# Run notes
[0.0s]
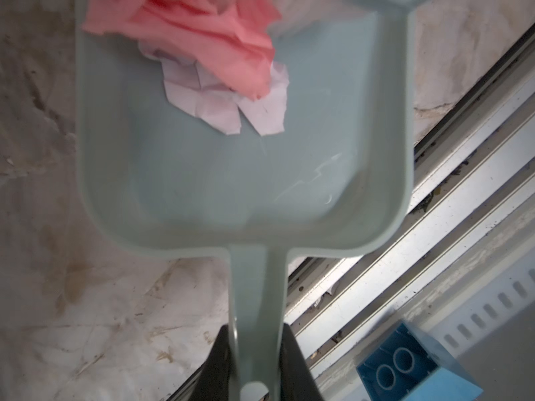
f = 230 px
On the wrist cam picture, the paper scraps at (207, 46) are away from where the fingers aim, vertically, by 4 inches up.
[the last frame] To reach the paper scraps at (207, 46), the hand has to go left.
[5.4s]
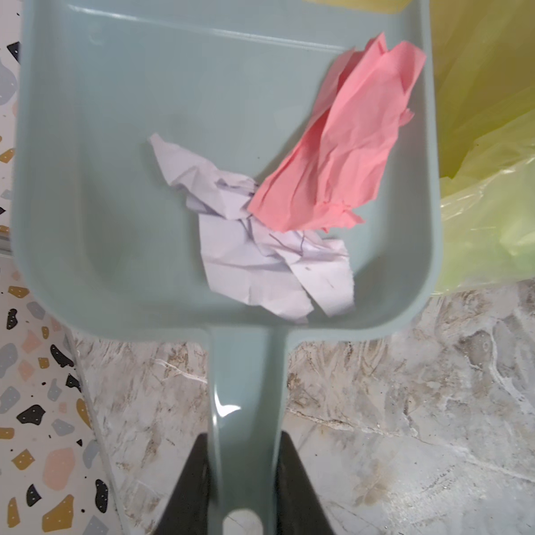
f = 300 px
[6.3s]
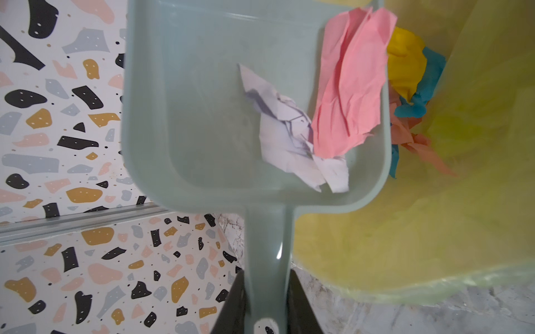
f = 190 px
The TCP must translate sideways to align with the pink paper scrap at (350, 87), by 2 inches to the right.
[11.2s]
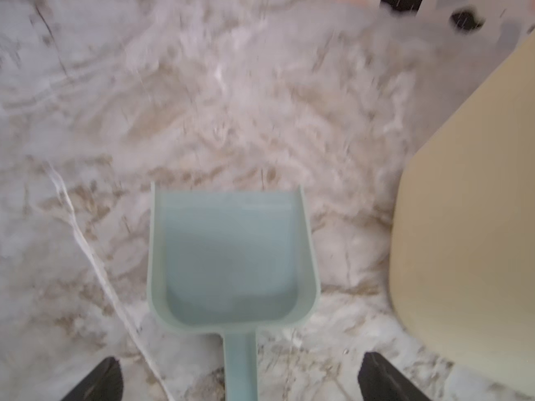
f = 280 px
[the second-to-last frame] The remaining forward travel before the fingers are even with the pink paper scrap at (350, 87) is 2 inches.
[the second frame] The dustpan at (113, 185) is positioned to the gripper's left.
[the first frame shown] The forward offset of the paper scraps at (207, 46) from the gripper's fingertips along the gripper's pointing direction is 1 inch.
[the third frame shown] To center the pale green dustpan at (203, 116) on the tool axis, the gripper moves 1 inch to the left and 3 inches up.
